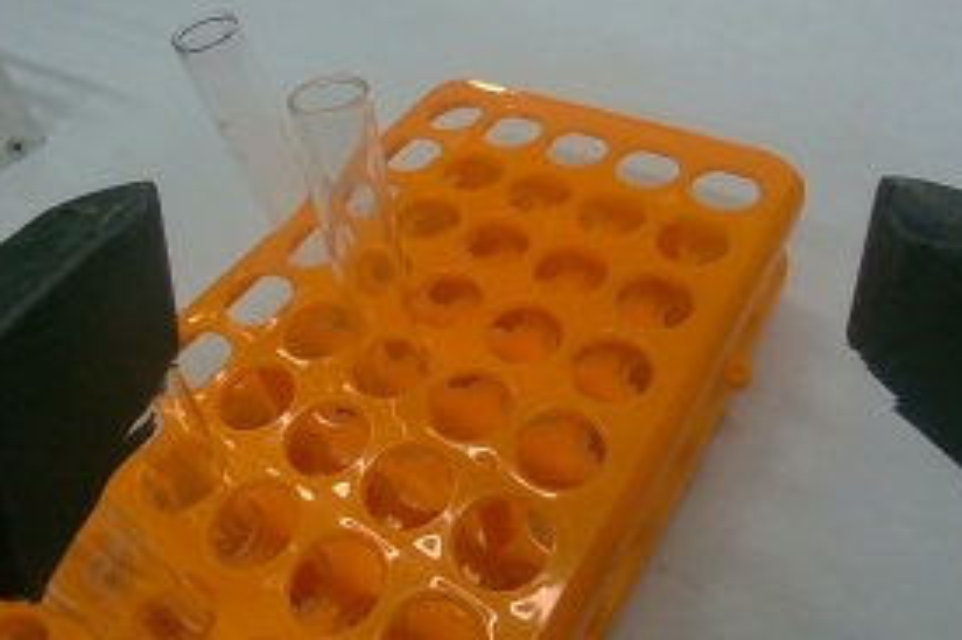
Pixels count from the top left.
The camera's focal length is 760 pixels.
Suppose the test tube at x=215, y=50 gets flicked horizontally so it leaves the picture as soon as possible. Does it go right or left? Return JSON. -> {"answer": "left"}
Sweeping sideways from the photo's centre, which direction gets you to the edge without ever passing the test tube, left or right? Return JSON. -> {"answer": "right"}
